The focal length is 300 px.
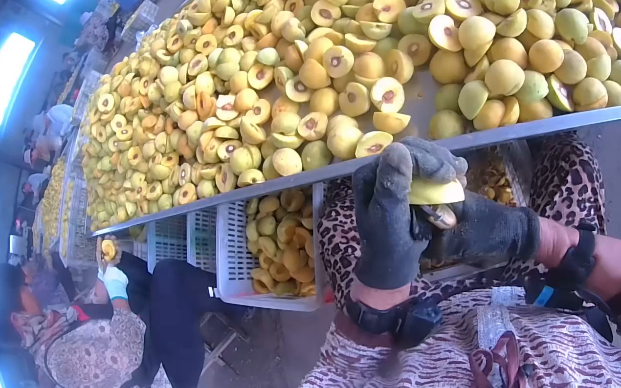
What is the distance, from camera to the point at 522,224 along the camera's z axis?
0.24 meters

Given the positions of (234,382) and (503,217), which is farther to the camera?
(234,382)

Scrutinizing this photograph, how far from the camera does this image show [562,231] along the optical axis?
0.712 feet

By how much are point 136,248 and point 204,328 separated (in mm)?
483

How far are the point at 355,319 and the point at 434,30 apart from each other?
437mm

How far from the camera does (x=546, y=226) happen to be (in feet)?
0.74

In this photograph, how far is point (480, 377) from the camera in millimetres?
161

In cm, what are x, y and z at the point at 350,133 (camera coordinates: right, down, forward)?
(6.6, -10.3, 50.2)

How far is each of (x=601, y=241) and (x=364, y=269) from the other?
0.822 feet

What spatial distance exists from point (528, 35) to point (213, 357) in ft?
4.30

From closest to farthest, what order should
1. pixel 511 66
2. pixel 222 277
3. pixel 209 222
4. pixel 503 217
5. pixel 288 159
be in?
pixel 503 217 → pixel 511 66 → pixel 288 159 → pixel 222 277 → pixel 209 222

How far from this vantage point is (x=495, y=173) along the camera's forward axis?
703 millimetres

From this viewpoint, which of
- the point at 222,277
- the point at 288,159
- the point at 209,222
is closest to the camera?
the point at 288,159

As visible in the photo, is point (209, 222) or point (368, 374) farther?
point (209, 222)

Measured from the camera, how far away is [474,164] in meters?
0.76

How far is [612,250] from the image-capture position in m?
0.18

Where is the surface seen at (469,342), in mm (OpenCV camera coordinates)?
(162, 163, 259)

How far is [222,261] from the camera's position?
834 millimetres

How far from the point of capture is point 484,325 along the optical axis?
0.829ft

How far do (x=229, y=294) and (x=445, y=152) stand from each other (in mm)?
762

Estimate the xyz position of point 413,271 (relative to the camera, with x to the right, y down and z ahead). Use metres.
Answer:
(0.100, 0.078, 0.281)

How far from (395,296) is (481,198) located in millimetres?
134

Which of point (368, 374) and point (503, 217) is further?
point (368, 374)
